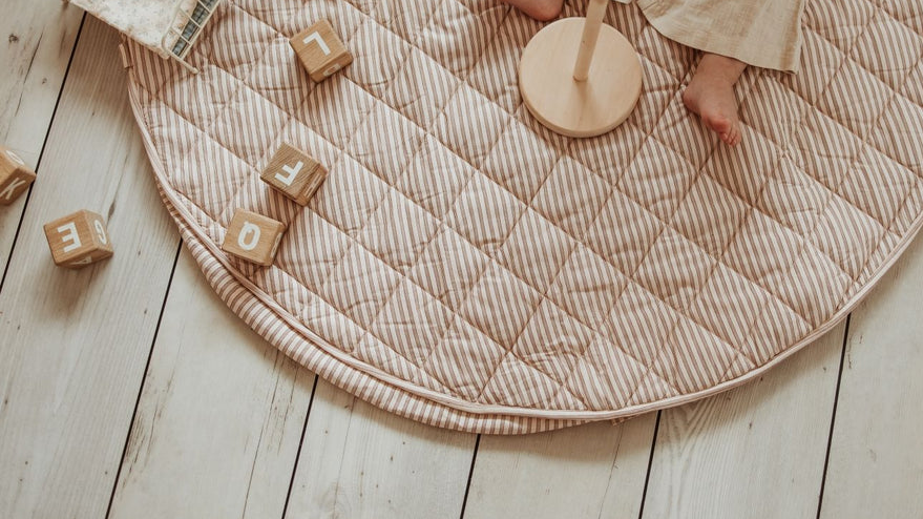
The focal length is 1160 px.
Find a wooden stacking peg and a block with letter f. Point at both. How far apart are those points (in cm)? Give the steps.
Wooden stacking peg: pixel (581, 73), depth ≈ 128.8 cm
Block with letter f: pixel (295, 173), depth ≈ 128.6 cm
Difference across the image ≈ 33.6 cm
Depth difference = 128.8 − 128.6 = 0.2 cm
Straight-line distance = √(difference across the image² + depth difference²) = √(33.6² + 0.2²) = 33.6 cm
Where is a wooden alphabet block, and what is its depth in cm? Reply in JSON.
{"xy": [79, 240], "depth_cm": 129.1}
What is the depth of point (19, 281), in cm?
131.8
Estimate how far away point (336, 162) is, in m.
1.323
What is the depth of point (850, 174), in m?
1.343
